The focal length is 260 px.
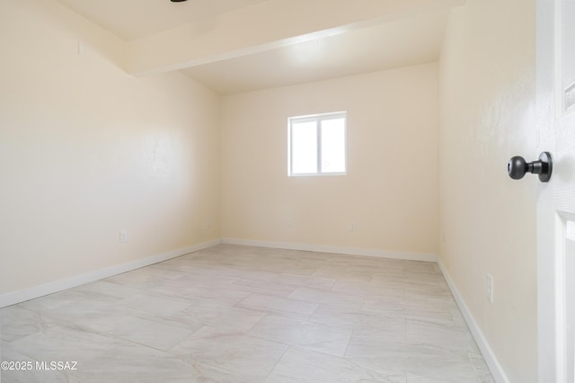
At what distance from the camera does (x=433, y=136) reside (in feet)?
11.2

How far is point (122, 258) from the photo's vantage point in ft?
9.88

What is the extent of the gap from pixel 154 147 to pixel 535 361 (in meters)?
3.83

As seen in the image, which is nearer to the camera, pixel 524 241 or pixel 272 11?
pixel 524 241

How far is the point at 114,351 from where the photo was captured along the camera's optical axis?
149 cm

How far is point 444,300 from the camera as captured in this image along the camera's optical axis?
215 centimetres

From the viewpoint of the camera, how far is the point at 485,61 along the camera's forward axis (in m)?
1.45

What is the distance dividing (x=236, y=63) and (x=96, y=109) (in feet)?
5.66

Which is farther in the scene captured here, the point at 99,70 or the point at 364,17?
the point at 99,70

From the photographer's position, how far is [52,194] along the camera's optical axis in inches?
94.3

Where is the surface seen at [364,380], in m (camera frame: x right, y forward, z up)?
(0.37, 1.25, -0.92)

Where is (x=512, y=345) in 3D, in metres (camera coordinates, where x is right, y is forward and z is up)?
(0.95, 1.08, -0.65)

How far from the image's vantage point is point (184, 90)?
154 inches

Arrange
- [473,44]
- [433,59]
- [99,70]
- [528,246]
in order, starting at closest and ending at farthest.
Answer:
[528,246]
[473,44]
[99,70]
[433,59]

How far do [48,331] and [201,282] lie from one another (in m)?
1.17

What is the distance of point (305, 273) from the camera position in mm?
2930

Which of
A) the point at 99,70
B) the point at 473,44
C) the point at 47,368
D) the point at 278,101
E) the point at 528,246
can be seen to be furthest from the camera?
the point at 278,101

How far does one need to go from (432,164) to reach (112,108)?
3.96 meters

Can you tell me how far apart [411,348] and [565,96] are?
4.94 ft

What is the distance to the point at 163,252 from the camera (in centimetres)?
354

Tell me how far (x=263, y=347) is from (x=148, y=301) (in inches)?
48.4

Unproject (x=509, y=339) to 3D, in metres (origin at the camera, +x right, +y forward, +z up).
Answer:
(0.96, 1.11, -0.64)

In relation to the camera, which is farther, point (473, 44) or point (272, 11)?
point (272, 11)
